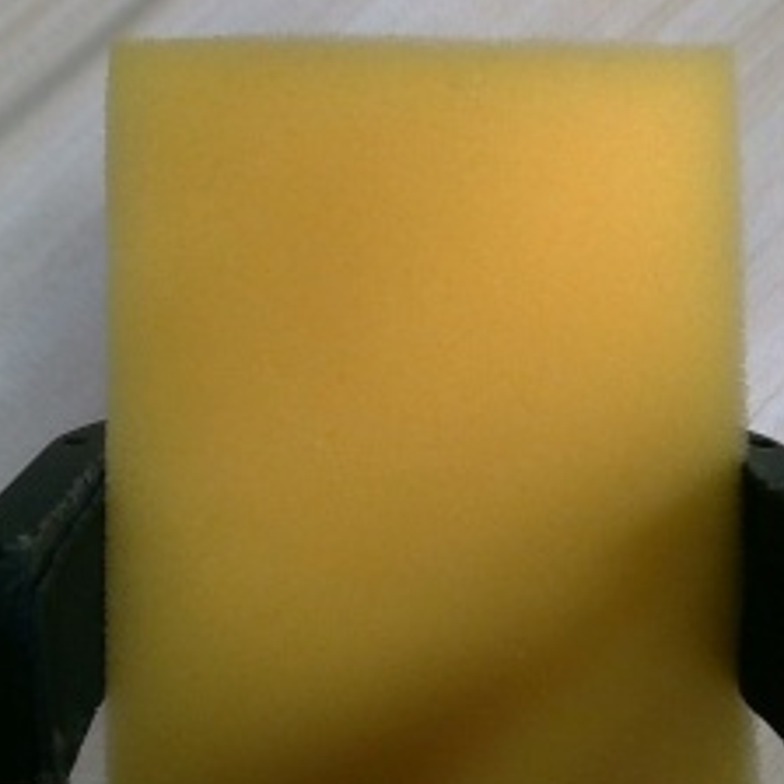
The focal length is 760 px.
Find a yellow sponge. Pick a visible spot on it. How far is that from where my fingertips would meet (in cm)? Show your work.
Where the fingertips would meet: at (404, 463), depth ≈ 11.4 cm
Yellow sponge: at (425, 418), depth ≈ 7.6 cm
Ahead = object depth − fingertip depth = 7.6 − 11.4 = -3.8 cm
Right of the fingertips ≈ -0.1 cm
Down from the fingertips ≈ -0.7 cm
Total distance = √(ahead² + right² + down²) = √((-3.8)² + (-0.1)² + (-0.7)²) = 3.9 cm
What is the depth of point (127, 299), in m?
0.076
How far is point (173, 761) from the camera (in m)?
0.077
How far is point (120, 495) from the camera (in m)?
0.078
